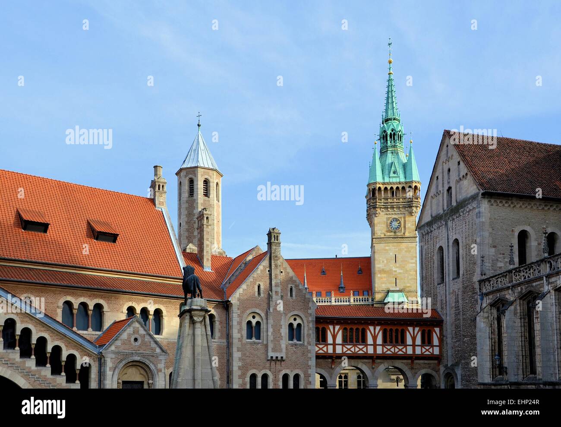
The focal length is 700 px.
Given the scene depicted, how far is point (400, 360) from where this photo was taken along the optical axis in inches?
1844

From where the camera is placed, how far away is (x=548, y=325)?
1308 inches

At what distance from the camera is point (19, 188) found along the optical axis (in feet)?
137

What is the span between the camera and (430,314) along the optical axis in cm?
4762

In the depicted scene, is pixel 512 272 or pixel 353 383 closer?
pixel 512 272

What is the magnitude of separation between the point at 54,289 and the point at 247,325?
1236 centimetres

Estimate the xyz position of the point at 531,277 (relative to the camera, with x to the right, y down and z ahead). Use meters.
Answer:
(12.65, 3.21, 35.41)

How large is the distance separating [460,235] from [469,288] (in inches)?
143

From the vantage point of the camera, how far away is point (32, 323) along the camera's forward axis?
1246 inches

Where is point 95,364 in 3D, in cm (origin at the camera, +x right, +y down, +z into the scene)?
(-905, 737, 3444)

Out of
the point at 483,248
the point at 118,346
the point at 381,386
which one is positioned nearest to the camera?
the point at 118,346

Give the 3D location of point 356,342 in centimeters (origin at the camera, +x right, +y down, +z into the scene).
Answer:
(500, 849, 4647)

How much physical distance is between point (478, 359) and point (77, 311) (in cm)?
2301

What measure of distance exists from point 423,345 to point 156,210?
66.0ft

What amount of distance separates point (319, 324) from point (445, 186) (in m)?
12.8

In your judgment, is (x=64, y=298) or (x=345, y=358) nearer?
(x=64, y=298)

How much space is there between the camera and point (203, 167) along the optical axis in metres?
68.4

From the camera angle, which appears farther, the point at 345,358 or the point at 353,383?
the point at 353,383

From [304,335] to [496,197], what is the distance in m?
14.8

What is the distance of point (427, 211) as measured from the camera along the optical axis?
51.4 m

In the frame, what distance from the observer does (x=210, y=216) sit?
157 feet

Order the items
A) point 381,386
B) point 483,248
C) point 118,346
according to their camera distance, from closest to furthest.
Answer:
point 118,346, point 483,248, point 381,386
